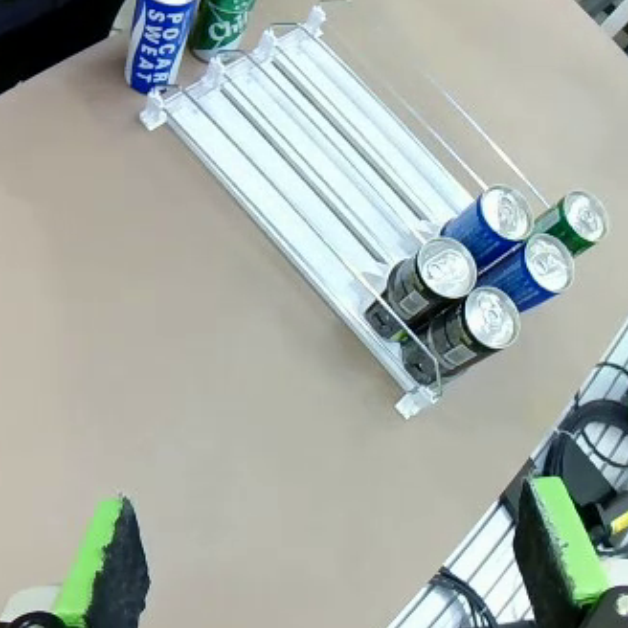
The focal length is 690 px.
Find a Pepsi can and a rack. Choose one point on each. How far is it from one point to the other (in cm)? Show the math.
Pepsi can: at (538, 269), depth ≈ 53.9 cm
Rack: at (336, 173), depth ≈ 67.8 cm
Offset in the image plane ≈ 18.6 cm
Depth offset = 67.8 − 53.9 = 13.9 cm
Total distance = √(offset in the image plane² + depth offset²) = √(18.6² + 13.9²) = 23.2 cm
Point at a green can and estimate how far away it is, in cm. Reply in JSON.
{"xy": [577, 221], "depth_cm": 56.9}
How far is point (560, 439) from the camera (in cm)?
81.7
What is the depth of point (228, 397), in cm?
57.6
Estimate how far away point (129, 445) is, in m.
0.54
